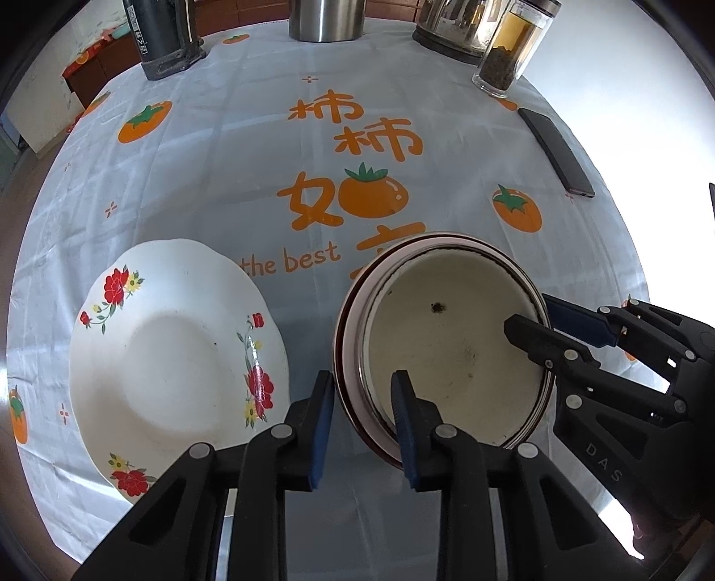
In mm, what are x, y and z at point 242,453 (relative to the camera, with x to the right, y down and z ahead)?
(-36, 45, 71)

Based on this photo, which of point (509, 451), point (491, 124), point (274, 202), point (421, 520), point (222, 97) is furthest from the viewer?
point (491, 124)

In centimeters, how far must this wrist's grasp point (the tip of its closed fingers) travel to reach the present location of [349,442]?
6.4

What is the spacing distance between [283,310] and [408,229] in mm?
111

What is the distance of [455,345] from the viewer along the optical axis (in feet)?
0.528

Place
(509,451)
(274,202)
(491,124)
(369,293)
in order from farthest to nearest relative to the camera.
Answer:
1. (491,124)
2. (274,202)
3. (369,293)
4. (509,451)

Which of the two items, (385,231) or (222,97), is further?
(222,97)

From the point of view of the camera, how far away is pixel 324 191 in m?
0.206

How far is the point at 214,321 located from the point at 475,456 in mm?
155

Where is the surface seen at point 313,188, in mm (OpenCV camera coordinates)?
(-38, -97, 206)

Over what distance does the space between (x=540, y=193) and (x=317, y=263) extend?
25.9 centimetres

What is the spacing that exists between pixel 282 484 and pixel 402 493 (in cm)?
13.6

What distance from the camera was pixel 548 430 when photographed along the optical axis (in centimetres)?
17.9

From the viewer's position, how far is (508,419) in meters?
0.128

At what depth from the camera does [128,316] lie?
14.2 centimetres

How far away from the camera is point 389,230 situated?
203mm

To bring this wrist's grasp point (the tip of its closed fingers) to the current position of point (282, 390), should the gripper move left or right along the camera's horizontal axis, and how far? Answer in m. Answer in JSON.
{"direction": "left", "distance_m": 0.039}

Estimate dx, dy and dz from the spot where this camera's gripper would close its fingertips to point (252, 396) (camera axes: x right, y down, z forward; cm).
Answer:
(-5.9, 1.4, 0.8)

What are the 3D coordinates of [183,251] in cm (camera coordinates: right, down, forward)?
(-10.7, -3.4, 14.0)

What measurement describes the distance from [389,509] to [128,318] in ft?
0.748

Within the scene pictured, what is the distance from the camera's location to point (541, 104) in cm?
31.8

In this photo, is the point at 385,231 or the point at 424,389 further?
the point at 385,231

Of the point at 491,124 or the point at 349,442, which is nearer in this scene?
the point at 349,442

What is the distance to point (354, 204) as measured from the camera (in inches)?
8.10

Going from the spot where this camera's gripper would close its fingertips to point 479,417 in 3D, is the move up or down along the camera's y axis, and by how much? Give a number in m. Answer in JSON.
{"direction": "down", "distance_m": 0.028}

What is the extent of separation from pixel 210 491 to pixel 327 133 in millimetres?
275

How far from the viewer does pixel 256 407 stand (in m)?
0.135
